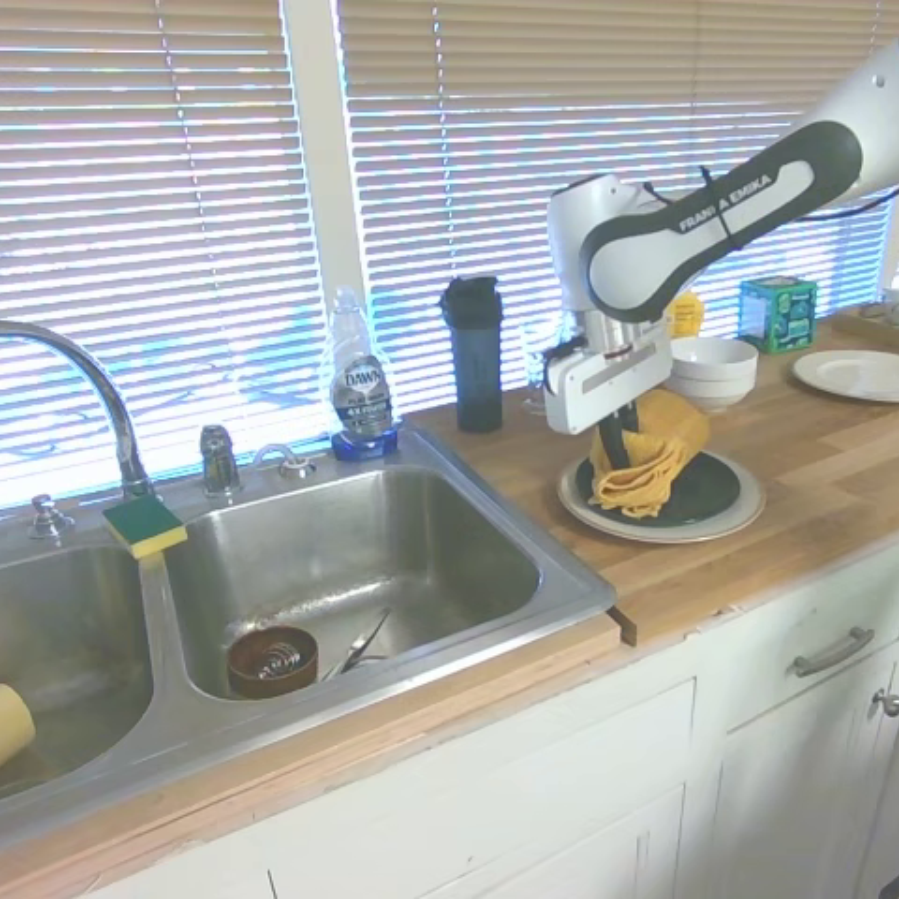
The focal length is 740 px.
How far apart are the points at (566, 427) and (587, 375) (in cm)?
6.2
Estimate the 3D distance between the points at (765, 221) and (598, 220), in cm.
19.6
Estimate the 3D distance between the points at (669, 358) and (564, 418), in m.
0.191
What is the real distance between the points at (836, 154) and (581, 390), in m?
0.338
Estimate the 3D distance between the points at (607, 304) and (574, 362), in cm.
12.1
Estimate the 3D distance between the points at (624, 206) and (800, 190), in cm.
20.2
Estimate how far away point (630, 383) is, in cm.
86.7
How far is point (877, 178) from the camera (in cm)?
59.7
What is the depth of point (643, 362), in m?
0.879
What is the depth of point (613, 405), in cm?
85.2
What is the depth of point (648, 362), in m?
0.887
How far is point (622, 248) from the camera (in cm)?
66.0
